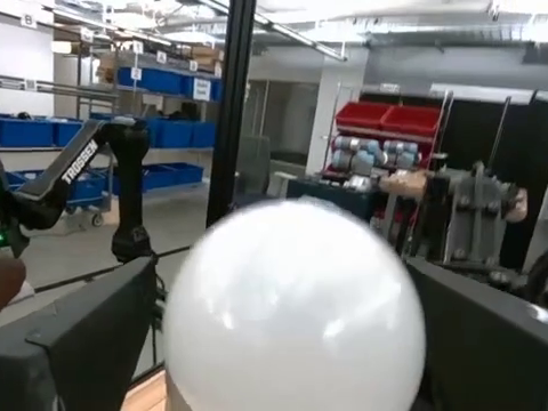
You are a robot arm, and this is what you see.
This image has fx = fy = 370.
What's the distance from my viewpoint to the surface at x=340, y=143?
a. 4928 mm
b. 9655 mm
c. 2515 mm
c

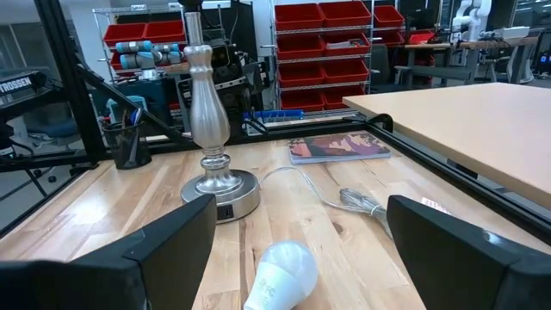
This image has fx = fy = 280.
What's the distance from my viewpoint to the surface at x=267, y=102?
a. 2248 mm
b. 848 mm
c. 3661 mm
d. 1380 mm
c

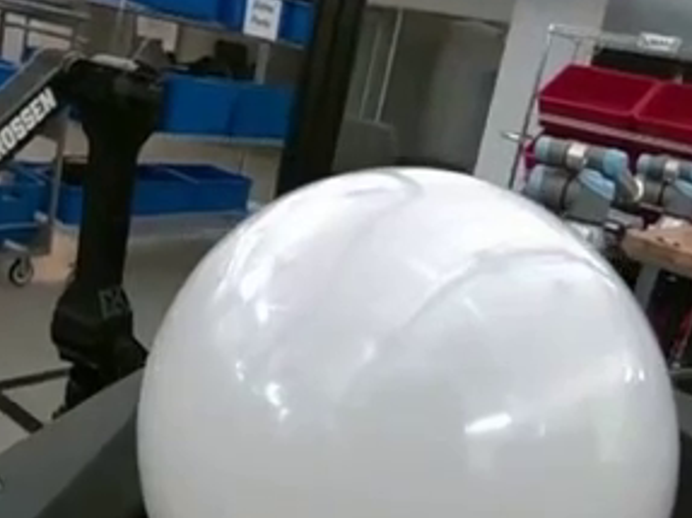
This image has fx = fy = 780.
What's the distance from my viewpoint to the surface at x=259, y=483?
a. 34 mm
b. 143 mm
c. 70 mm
c

